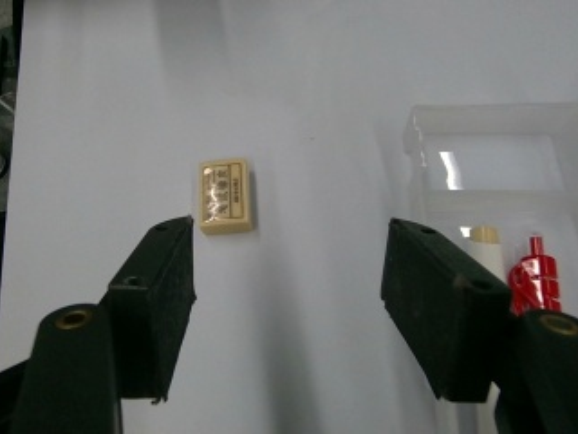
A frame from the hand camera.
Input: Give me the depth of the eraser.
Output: 6.9 inches
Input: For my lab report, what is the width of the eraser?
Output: 0.9 inches
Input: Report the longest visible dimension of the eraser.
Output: 1.3 inches
